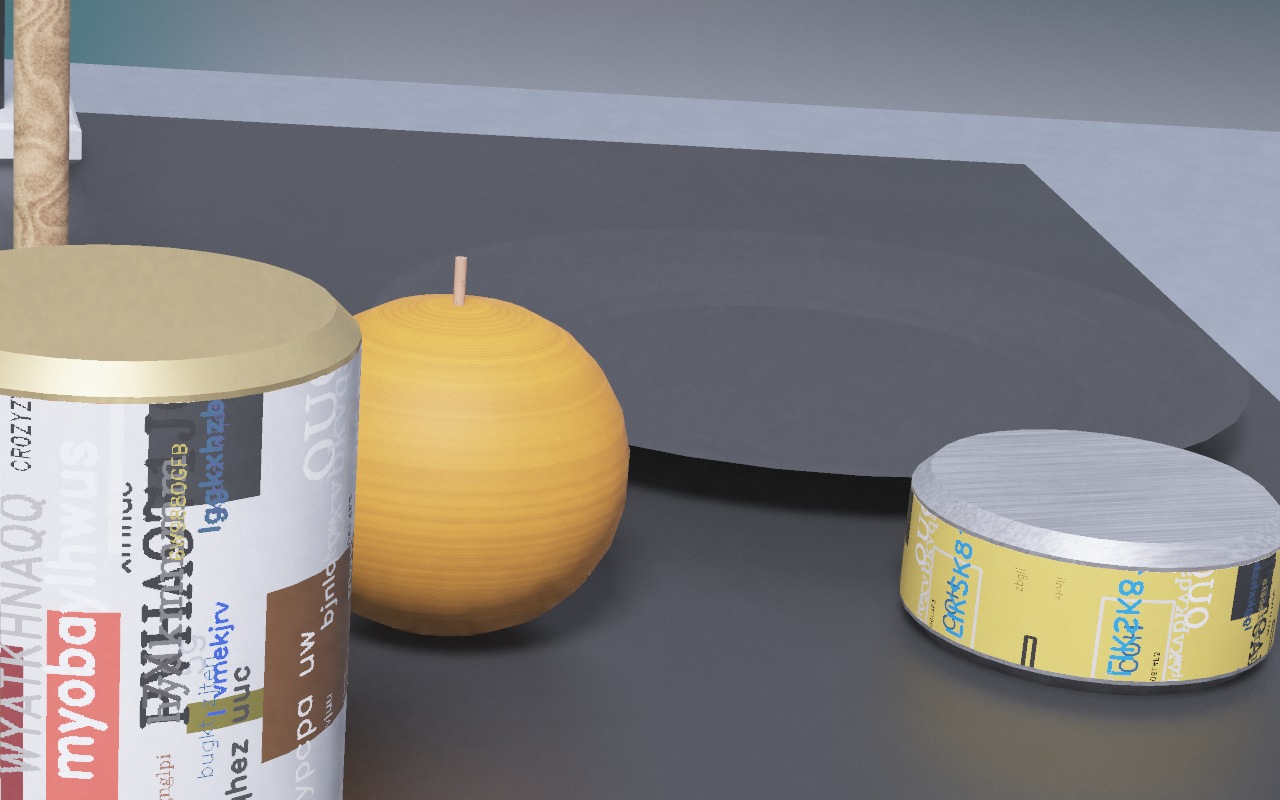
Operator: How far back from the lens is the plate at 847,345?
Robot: 790 mm
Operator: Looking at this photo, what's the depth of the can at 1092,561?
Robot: 542 mm
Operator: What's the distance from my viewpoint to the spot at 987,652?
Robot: 557 mm
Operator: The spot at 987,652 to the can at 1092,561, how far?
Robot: 33 mm
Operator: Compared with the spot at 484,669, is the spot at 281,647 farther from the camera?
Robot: no
